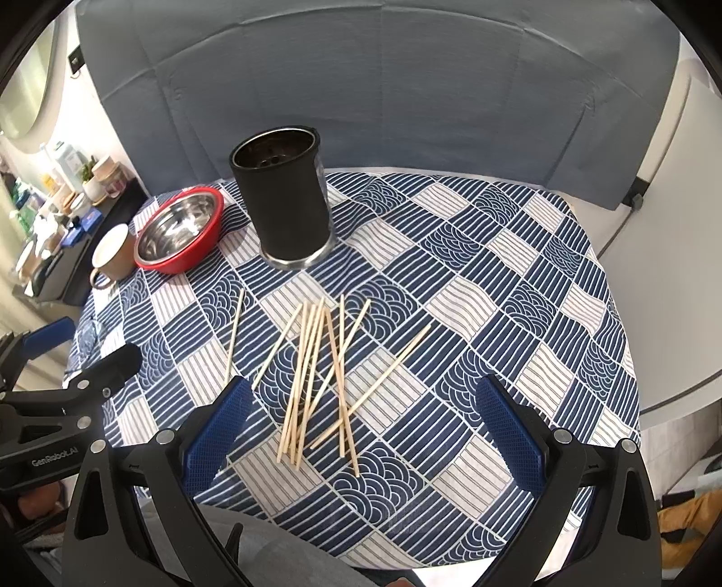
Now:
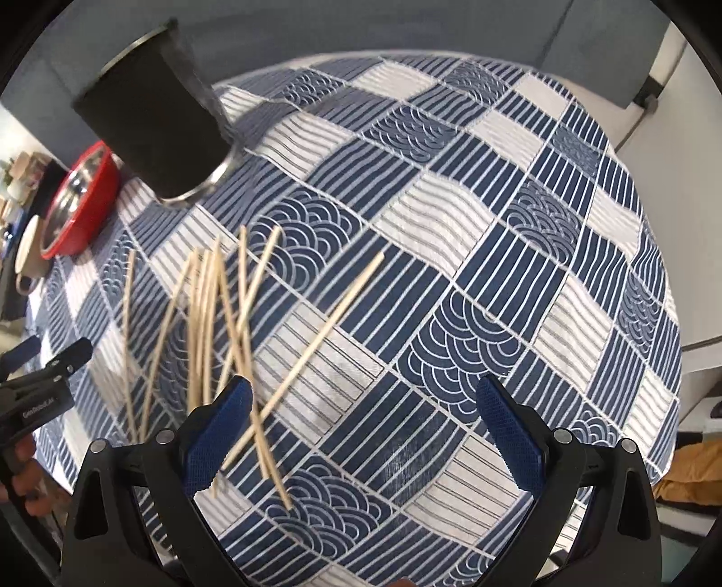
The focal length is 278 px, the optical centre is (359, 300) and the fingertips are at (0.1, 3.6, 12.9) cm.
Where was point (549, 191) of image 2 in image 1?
[536, 289]
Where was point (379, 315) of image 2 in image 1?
[426, 359]
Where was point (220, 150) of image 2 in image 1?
[325, 237]
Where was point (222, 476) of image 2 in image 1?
[305, 456]
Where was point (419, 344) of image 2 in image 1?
[448, 377]
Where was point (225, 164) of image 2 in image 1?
[325, 245]
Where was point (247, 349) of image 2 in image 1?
[342, 372]
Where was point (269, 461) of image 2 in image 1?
[350, 442]
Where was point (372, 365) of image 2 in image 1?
[420, 387]
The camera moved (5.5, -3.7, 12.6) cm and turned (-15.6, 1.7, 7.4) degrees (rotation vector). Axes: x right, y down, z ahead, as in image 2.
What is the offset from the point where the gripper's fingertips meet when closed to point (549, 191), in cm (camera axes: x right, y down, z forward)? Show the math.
Match in image 1: (536, 289)
Lens distortion: too large to triangulate
Depth ≈ 20.2 cm
Right of the camera ≈ 17.9 cm
Down from the camera ≈ -10.3 cm
Offset = (right, down, depth) − fingertips = (17.9, -10.3, 20.2) − (0.1, 3.6, 12.9) = (17.8, -13.9, 7.3) cm
Is that point where the fingertips would close? no
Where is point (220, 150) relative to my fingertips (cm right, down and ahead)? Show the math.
Match in image 1: (325, 237)
Lens distortion: too large to triangulate
Depth ≈ 20.7 cm
Right of the camera ≈ -12.9 cm
Down from the camera ≈ -14.0 cm
Offset = (right, down, depth) − fingertips = (-12.9, -14.0, 20.7) − (0.1, 3.6, 12.9) = (-13.0, -17.6, 7.8) cm
Is that point where the fingertips would close? no
